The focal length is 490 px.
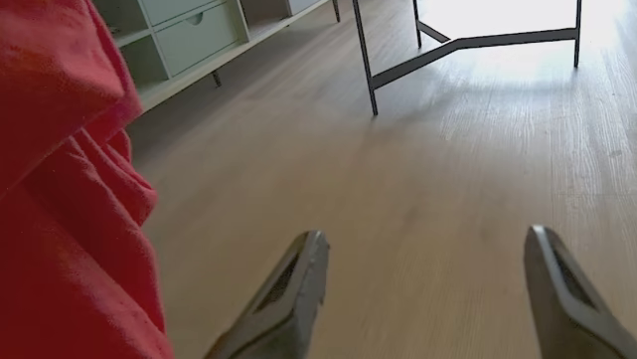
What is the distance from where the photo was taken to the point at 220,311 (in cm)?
91.5

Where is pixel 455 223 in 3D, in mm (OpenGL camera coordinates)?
(270, -87, -942)

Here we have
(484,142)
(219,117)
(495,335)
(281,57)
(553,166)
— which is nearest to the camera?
(495,335)

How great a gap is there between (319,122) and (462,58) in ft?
2.040

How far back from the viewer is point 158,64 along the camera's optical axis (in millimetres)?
1575

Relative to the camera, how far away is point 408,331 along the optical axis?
75.0 centimetres

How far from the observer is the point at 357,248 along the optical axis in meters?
0.962

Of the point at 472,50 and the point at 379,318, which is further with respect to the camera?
the point at 472,50

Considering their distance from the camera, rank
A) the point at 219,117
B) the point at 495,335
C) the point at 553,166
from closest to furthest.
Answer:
the point at 495,335 < the point at 553,166 < the point at 219,117

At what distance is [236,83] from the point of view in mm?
2066

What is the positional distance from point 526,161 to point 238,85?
1.294 metres

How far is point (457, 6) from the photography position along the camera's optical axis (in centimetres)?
235.1

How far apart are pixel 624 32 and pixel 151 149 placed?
5.485ft

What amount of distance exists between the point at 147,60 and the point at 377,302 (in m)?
1.119

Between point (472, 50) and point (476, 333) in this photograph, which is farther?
point (472, 50)

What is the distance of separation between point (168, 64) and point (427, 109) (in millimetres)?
796

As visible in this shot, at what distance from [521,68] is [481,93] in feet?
0.741

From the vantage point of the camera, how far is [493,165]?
3.533 feet

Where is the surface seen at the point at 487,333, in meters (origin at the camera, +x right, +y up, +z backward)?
(0.249, -0.229, -0.700)

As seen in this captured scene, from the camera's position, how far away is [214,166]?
1.441 metres

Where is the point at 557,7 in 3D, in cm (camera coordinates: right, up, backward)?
(106.1, 77.5, -201.5)

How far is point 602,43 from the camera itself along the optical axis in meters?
1.553

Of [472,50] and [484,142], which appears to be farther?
[472,50]
